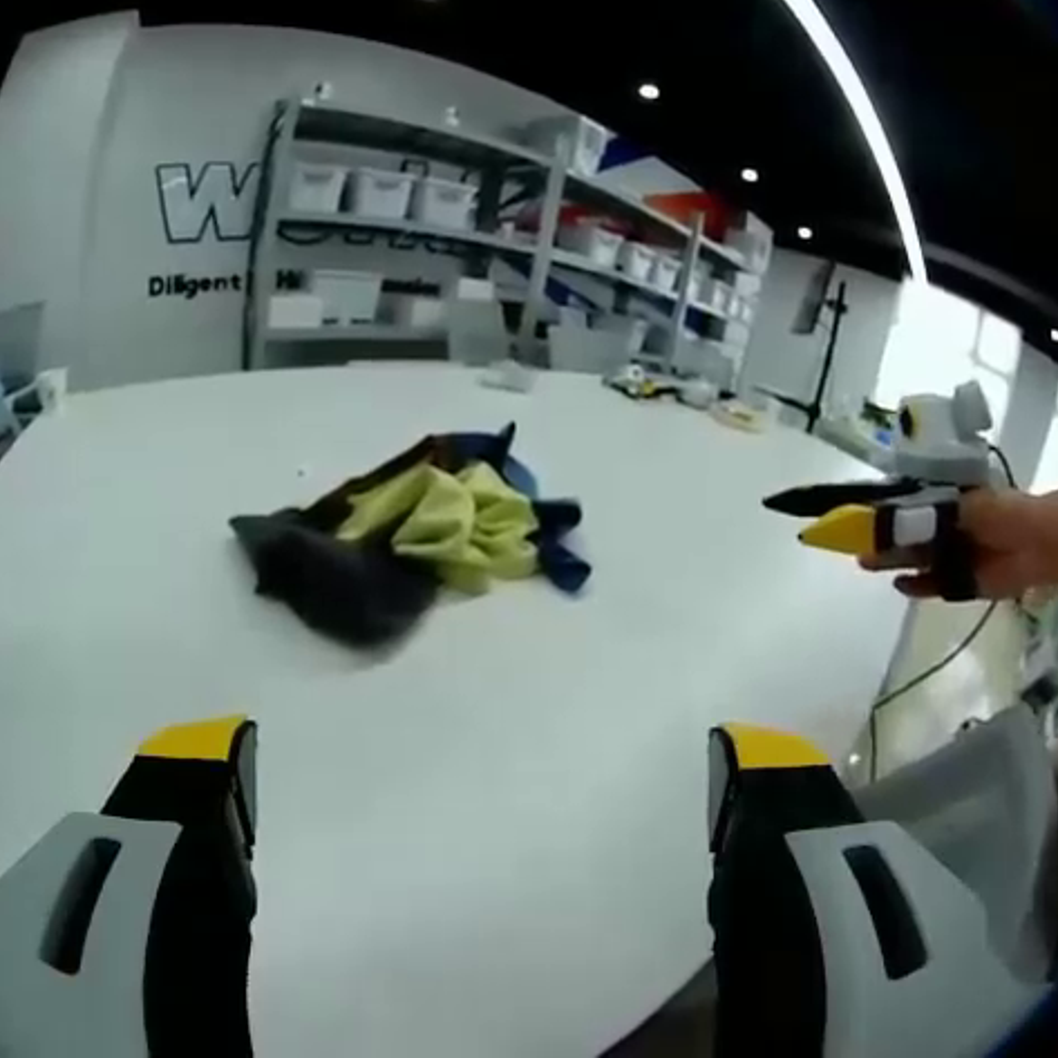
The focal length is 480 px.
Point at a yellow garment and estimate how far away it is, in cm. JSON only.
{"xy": [466, 522], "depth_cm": 38.4}
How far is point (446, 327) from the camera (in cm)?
234.8
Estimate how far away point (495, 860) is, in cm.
19.8
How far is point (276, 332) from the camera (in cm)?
188.8
